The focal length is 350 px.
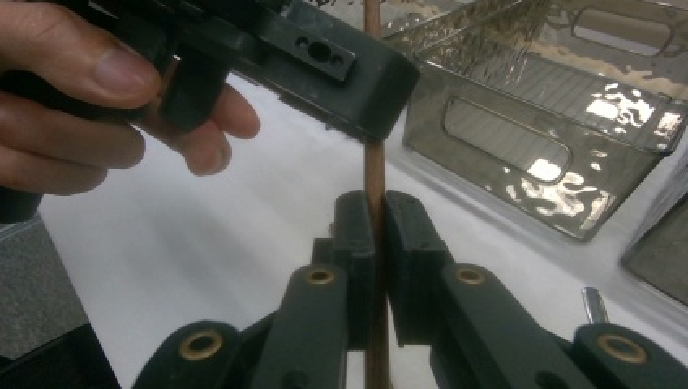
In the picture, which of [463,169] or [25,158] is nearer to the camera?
[25,158]

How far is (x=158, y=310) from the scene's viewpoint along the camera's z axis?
0.191m

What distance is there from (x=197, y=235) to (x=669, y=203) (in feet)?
0.910

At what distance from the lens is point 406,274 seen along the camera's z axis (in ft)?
0.244

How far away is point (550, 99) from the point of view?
34.4 centimetres

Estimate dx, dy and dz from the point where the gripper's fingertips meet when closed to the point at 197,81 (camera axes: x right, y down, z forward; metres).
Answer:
(-0.065, -0.050, 0.022)

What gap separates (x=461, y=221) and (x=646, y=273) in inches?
4.14

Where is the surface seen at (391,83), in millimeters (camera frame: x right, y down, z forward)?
(14, -31, 99)

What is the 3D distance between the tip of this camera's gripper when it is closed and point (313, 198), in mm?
142

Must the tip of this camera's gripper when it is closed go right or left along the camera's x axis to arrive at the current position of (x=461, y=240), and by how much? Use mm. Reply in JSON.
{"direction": "right", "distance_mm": 67}

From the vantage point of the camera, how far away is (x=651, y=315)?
0.194 meters

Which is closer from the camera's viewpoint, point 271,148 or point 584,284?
point 584,284

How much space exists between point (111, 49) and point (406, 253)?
106 mm

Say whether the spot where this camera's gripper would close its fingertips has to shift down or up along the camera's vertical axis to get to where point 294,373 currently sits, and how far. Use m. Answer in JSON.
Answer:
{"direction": "down", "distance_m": 0.017}

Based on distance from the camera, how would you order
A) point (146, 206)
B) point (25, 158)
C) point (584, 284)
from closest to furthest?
point (25, 158) → point (584, 284) → point (146, 206)

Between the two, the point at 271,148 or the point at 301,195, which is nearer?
the point at 301,195

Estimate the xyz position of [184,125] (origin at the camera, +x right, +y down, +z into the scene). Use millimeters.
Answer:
(-65, -28, 144)

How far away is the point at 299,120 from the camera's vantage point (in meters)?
0.317

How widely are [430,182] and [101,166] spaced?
0.670 feet

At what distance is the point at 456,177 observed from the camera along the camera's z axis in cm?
26.9

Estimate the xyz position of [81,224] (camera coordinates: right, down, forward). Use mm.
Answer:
(-172, 20, 230)

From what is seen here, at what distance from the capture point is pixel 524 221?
0.787ft

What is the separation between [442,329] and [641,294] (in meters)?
0.205

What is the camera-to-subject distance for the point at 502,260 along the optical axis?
218mm

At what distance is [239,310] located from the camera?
192 millimetres

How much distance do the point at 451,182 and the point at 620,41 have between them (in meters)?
0.270

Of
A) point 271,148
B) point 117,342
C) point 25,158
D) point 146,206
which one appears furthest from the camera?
point 271,148
